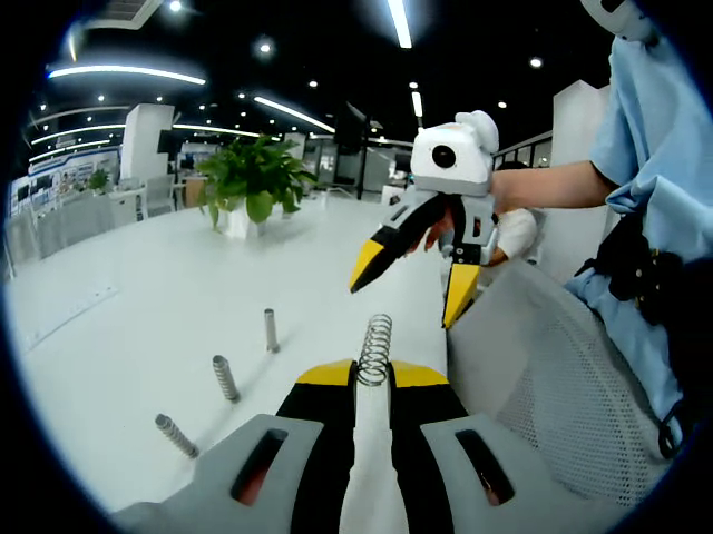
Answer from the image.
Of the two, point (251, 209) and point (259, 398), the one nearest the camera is point (259, 398).
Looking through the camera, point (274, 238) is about 0.660 m away.
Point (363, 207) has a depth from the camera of 1.457 m.
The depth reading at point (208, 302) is 0.318 m.
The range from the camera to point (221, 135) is 4.419 m.
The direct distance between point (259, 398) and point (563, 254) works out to 1.943 m.
